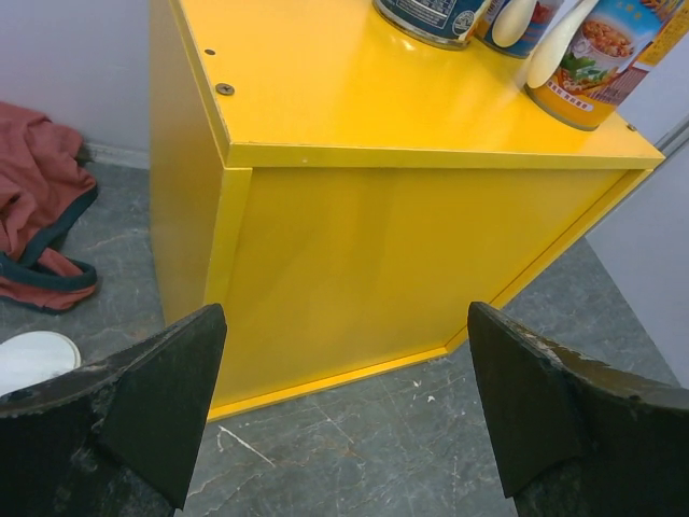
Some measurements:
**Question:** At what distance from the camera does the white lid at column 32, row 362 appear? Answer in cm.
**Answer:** The white lid at column 32, row 362 sits about 33.6 cm away.

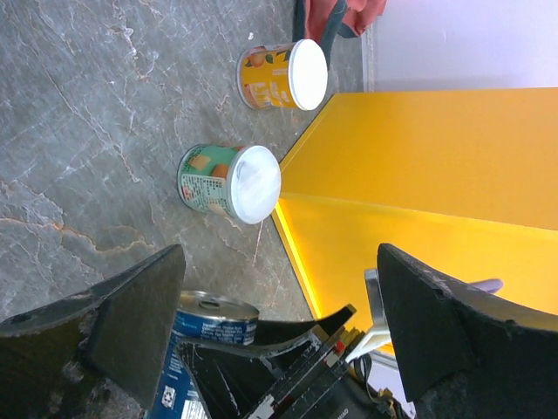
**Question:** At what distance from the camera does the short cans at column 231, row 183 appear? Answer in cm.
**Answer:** The short cans at column 231, row 183 sits about 27.0 cm away.

